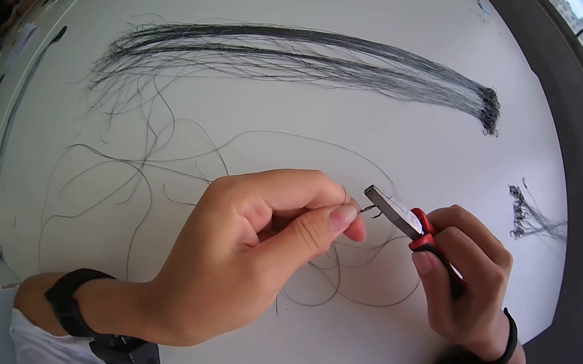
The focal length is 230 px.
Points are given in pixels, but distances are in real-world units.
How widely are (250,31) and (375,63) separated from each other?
0.133 m

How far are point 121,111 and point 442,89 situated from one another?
34.4 centimetres

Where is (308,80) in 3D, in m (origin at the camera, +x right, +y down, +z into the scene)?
(0.015, -0.090, 0.193)

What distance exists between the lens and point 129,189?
0.164 meters

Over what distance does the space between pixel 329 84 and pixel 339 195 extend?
0.131m

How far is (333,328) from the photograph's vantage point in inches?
6.09

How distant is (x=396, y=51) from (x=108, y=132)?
0.317 m

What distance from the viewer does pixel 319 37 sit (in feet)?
0.686

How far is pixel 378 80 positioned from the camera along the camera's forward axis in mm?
203

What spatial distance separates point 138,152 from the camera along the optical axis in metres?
0.171

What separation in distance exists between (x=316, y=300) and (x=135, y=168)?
185 millimetres

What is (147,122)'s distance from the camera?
0.582ft

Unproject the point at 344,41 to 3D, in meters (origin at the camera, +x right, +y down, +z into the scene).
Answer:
(0.056, -0.151, 0.211)

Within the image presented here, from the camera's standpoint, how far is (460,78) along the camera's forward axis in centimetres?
22.0

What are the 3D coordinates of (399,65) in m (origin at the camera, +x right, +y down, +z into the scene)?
(0.117, -0.128, 0.212)

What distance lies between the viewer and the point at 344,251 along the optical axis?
0.552 ft

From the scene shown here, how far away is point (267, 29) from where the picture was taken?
206 millimetres

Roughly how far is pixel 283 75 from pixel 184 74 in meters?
0.095
